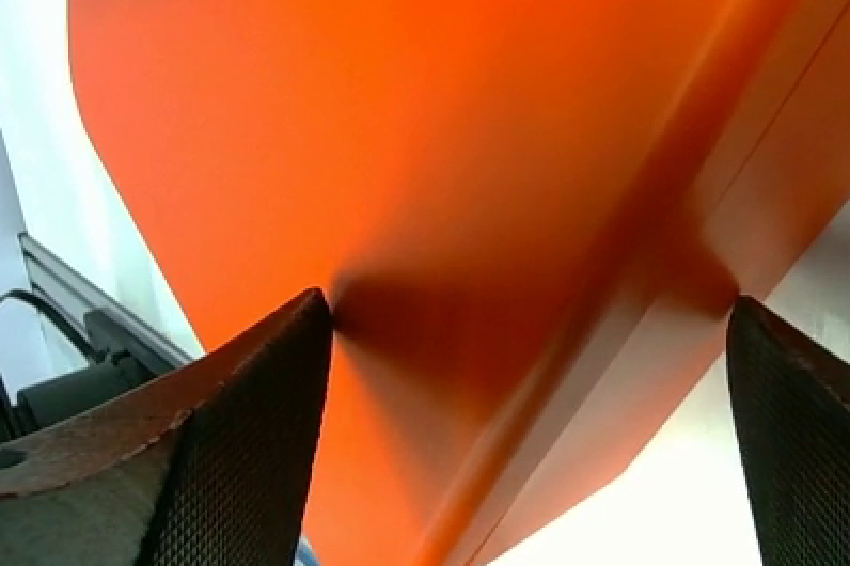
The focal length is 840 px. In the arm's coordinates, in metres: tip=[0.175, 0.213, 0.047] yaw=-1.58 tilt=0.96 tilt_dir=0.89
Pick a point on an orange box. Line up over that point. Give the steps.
Orange box: at (554, 7)
Spot straight below the gripper: (529, 319)
Offset right in the picture ~ 0.032 m
Offset up in the picture ~ 0.058 m
Picture right, in the arm's axes = (cos(yaw), sin(yaw)) = (cos(-1.58), sin(-1.58)) = (-0.009, -1.000)
Picture up, in the arm's axes = (-sin(yaw), cos(yaw)) = (1.000, -0.009)
Move = offset right * picture right + offset up * picture up = 0.032 * (-0.009, -1.000) + 0.058 * (1.000, -0.009) = (0.058, -0.033) m
Target = tip + move = (0.175, 0.213) + (0.058, -0.033) = (0.233, 0.180) m
Length of the move = sqrt(0.058**2 + (-0.033)**2) = 0.067 m
Already lined up (within 0.02 m)? 0.067 >= 0.02, so no
